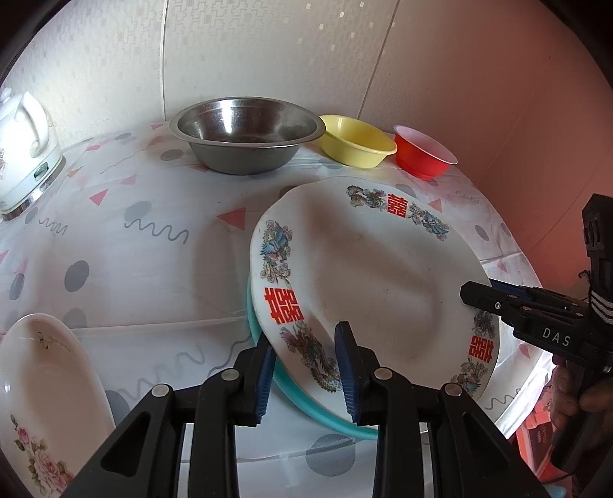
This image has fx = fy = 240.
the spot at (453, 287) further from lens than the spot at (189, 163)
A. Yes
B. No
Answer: B
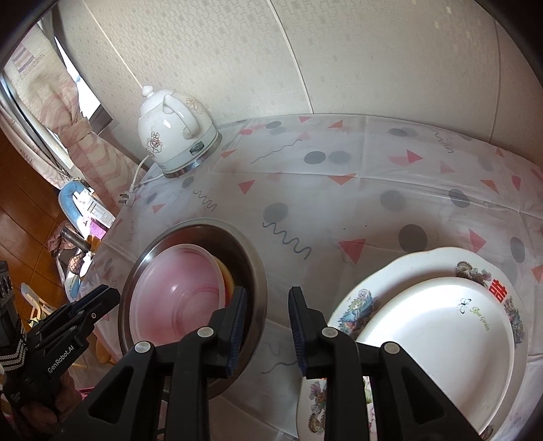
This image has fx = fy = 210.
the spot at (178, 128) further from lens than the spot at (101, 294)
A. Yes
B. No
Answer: A
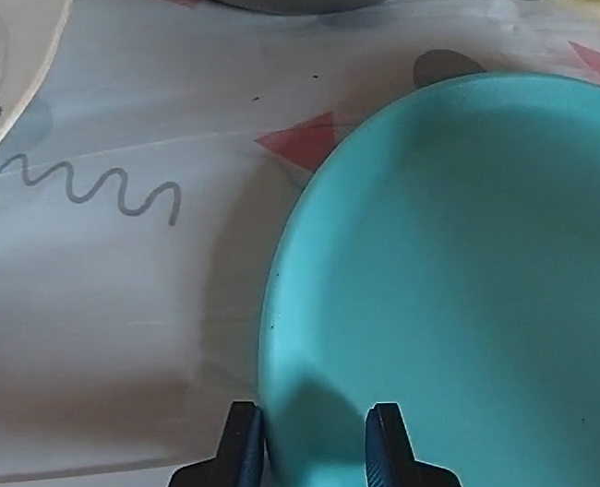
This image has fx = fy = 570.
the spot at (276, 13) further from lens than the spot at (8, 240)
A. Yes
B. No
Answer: A
